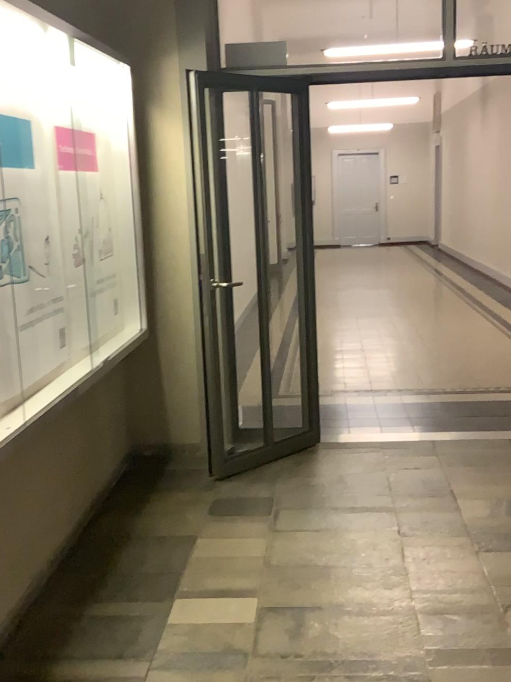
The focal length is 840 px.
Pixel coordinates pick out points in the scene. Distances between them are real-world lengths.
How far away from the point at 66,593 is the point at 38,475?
47 centimetres

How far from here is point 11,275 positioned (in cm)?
301

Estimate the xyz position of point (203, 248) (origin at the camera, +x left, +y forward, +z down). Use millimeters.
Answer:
(268, 4329, -480)

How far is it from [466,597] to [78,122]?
2.58m

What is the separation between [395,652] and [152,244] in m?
2.75

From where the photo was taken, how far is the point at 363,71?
4.74m

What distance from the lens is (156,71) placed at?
4.57m

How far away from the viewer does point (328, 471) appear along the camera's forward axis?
4.51 meters

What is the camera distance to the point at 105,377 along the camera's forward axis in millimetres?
4170

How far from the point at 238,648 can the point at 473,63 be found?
345 centimetres

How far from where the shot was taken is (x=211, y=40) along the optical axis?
4.56 metres

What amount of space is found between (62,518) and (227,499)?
0.87 metres

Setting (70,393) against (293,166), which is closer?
(70,393)

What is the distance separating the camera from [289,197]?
4.76m

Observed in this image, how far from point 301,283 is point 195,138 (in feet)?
3.70

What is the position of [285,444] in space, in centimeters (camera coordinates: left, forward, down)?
(-18, 491, 60)

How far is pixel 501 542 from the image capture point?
3543 millimetres

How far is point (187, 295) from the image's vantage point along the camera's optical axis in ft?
14.8

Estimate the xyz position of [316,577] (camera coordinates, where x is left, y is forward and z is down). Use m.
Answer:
(-0.24, 3.32, 0.94)
